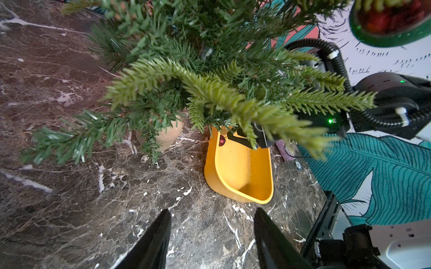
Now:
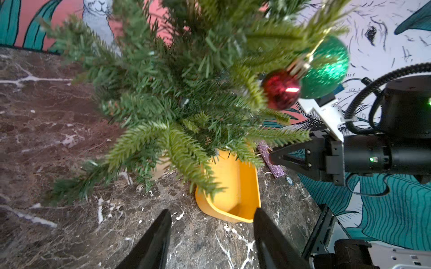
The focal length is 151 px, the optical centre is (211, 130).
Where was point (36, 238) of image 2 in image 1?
[28, 202]
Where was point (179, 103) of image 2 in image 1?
[199, 54]
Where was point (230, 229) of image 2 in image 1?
[239, 209]
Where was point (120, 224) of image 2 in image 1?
[123, 195]
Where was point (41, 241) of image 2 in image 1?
[34, 207]
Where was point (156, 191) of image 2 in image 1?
[163, 164]
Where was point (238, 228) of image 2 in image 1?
[246, 208]
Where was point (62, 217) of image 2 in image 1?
[58, 182]
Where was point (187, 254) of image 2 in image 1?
[194, 231]
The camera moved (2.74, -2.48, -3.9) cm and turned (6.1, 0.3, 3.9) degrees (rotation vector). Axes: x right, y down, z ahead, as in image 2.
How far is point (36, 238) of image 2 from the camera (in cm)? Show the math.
Same point in image 1: (28, 202)
Lens distortion: small, but non-square pixels can throw off triangulation
Depth ≈ 21.0 cm
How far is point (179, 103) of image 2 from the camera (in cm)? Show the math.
Same point in image 1: (199, 54)
Lens distortion: small, but non-square pixels can throw off triangulation
Depth ≈ 20.8 cm
